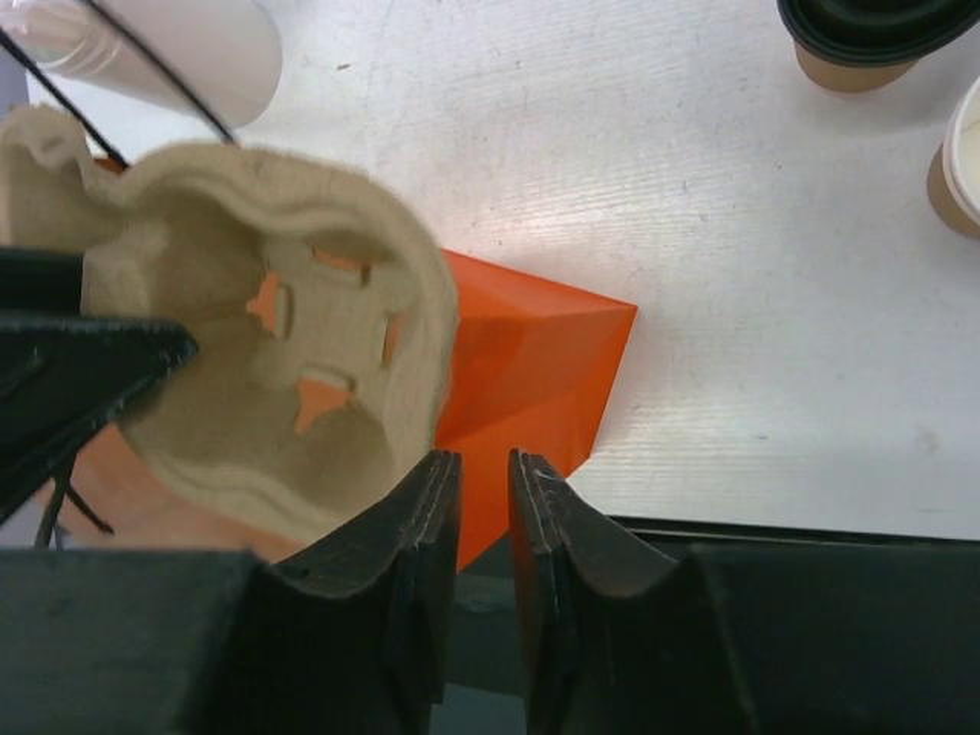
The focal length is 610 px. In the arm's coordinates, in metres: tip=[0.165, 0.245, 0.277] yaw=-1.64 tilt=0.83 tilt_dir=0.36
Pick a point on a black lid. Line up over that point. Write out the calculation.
Black lid: pixel (846, 31)
Going straight down, the gripper lands at: (650, 347)
Offset right in the picture: about 0.092 m
Offset up in the picture: about 0.149 m
Picture right, in the arm's axes = (cos(yaw), sin(yaw)) = (cos(-1.64), sin(-1.64)) = (-0.069, -0.998)
Picture up, in the arm's axes = (-sin(yaw), cos(yaw)) = (0.998, -0.069)
Move = offset right * picture right + offset up * picture up = 0.092 * (-0.069, -0.998) + 0.149 * (0.998, -0.069) = (0.142, -0.102) m
Target = tip + move = (0.165, 0.245) + (0.142, -0.102) = (0.307, 0.143) m
Length of the move = sqrt(0.142^2 + (-0.102)^2) = 0.175 m
Lined up to begin with (within 0.02 m)? 0.175 >= 0.02, so no
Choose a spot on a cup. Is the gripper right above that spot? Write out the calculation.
Cup: pixel (954, 172)
Going straight down, the gripper lands at: (650, 347)
Offset right in the picture: about 0.133 m
Offset up in the picture: about 0.085 m
Picture right, in the arm's axes = (cos(yaw), sin(yaw)) = (cos(-1.64), sin(-1.64)) = (-0.069, -0.998)
Picture up, in the arm's axes = (-sin(yaw), cos(yaw)) = (0.998, -0.069)
Move = offset right * picture right + offset up * picture up = 0.133 * (-0.069, -0.998) + 0.085 * (0.998, -0.069) = (0.076, -0.139) m
Target = tip + move = (0.165, 0.245) + (0.076, -0.139) = (0.241, 0.106) m
Length of the move = sqrt(0.076^2 + (-0.139)^2) = 0.158 m
Lined up (within 0.02 m)? 0.158 >= 0.02, so no
